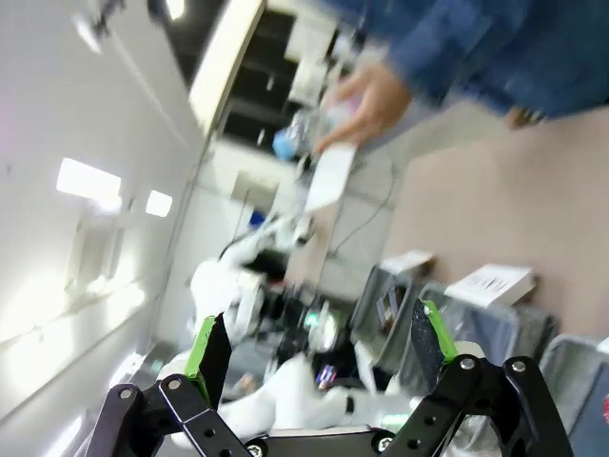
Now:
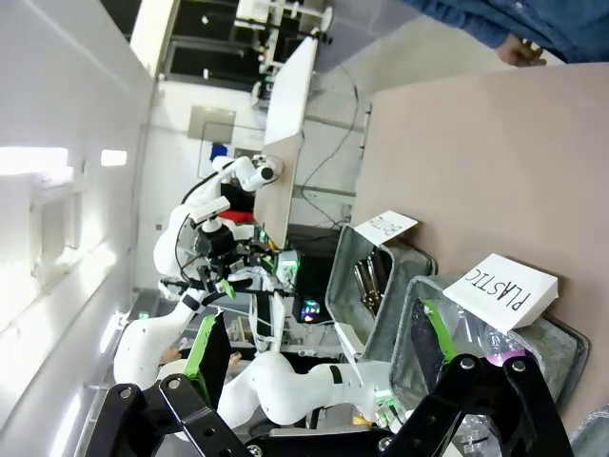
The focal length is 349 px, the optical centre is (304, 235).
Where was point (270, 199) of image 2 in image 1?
[305, 259]
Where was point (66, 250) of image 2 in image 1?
[100, 277]
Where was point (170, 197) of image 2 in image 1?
[203, 257]
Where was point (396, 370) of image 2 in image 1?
[406, 369]
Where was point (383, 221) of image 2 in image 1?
[405, 257]
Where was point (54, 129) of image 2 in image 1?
[112, 162]
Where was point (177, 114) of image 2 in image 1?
[223, 176]
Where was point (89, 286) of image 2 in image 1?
[113, 320]
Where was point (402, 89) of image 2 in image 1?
[429, 155]
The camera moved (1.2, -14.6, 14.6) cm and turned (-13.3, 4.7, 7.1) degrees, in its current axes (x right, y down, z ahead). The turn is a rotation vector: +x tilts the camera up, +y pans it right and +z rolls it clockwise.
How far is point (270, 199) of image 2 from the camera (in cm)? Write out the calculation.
Match in image 1: (305, 259)
Lens distortion: small
Without the rotation = (305, 259) rotated by (13.3, -4.7, -7.1) degrees = (274, 179)
Parallax in y = 179 - 199 = -20 px
Pixels from centre = 179 - 235 = -56 px
Depth = (focal length · move down - pixels from centre · move ahead) / parallax = (349 · (-14.6) - (-56) · 14.6) / (-20) = (-5095.4 - (-817.6)) / (-20) = -4277.8 / (-20) = 213.9 cm
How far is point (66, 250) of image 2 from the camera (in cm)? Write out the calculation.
Match in image 1: (100, 277)
Lens distortion: too large to triangulate
Depth ≈ 272.0 cm
